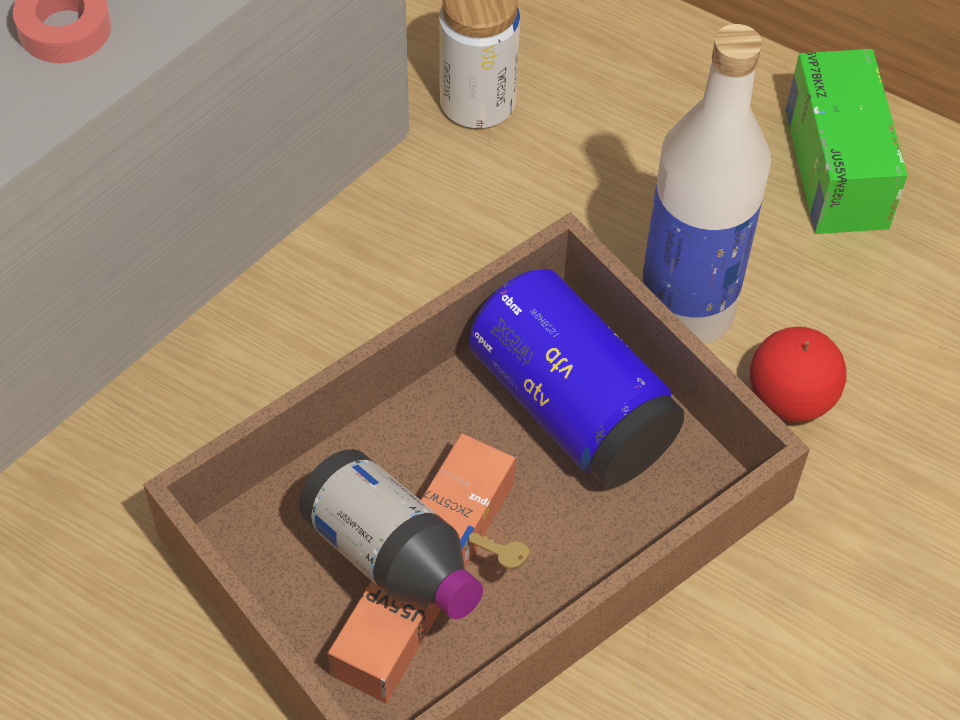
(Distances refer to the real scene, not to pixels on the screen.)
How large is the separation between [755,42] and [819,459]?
0.340 meters

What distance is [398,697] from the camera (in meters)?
1.248

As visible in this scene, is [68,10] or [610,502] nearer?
[68,10]

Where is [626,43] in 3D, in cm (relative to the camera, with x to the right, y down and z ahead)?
(12.6, -27.1, 157.4)

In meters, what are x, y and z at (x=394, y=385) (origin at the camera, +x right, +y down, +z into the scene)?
(-0.064, 0.019, 1.368)

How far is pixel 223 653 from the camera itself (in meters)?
1.267

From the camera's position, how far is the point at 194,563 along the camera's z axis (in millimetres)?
1254

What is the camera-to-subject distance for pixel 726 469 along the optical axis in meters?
1.347

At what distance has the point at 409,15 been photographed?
1587mm

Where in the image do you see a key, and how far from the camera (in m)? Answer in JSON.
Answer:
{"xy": [504, 551], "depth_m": 1.250}

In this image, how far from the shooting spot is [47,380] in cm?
131.5

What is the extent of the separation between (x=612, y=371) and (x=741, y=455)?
0.414 ft

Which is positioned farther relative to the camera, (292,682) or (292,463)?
(292,463)

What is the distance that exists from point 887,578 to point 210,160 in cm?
56.6

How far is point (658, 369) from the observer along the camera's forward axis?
137.7cm

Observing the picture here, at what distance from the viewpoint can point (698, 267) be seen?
4.332 ft

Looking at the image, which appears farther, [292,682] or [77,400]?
[77,400]

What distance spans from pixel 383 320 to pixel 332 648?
0.971 ft
